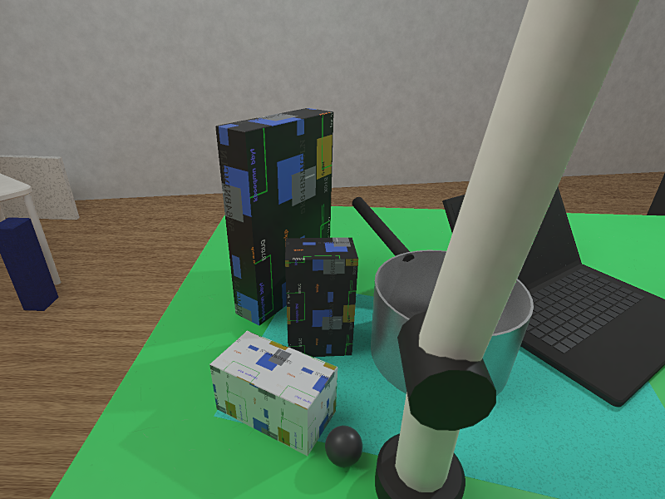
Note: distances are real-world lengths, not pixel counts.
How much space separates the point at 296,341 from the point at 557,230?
56.3cm

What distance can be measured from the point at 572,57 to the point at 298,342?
1.468 feet

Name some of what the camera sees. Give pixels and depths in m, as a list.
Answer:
- ball (343, 446): 0.405 m
- box (273, 199): 0.561 m

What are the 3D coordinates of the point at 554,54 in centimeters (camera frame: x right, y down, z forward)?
(11.0, -9.7, 19.9)

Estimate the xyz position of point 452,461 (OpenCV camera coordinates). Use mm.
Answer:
(118, 209, 394)

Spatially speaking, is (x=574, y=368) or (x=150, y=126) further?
(x=150, y=126)

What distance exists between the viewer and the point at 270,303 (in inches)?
24.79

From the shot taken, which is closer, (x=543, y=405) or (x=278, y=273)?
(x=543, y=405)

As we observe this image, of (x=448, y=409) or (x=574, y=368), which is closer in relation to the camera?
(x=448, y=409)

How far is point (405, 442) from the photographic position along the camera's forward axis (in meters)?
0.356

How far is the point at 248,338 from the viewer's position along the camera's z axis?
0.487m

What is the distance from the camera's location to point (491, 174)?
0.774ft

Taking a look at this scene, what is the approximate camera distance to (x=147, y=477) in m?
0.407

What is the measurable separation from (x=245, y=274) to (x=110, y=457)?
270 mm

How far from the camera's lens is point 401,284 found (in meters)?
0.624

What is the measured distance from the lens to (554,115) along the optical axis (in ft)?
0.686

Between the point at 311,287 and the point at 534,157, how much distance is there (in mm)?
335

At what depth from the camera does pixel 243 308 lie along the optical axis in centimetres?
62.8
